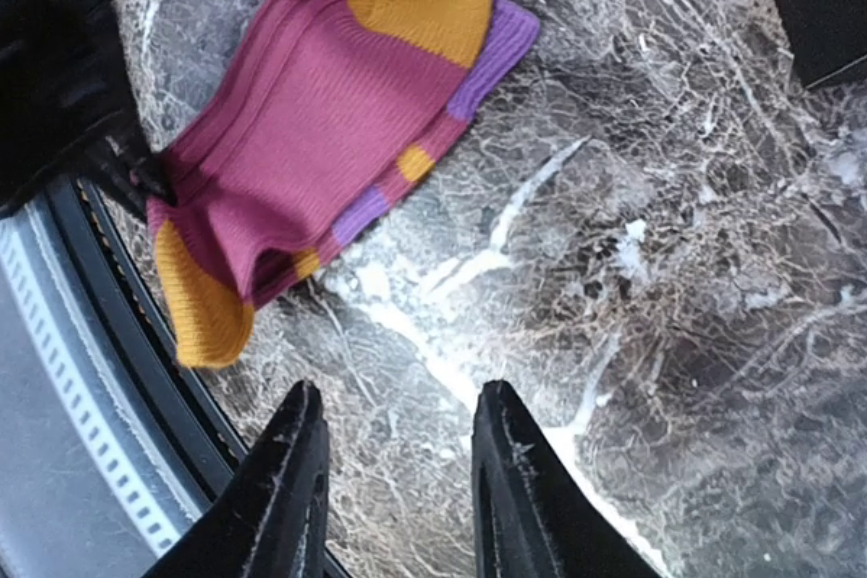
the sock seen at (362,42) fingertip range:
11.6 cm
